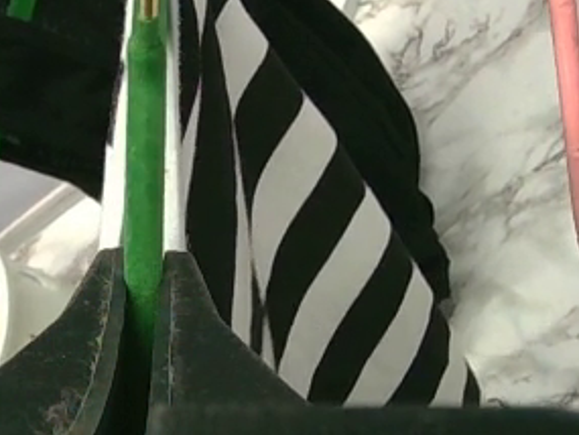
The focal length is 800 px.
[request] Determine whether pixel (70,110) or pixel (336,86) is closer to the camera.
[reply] Pixel (70,110).
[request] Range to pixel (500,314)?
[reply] Around 22.0 inches.
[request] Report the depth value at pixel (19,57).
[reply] Around 13.8 inches.
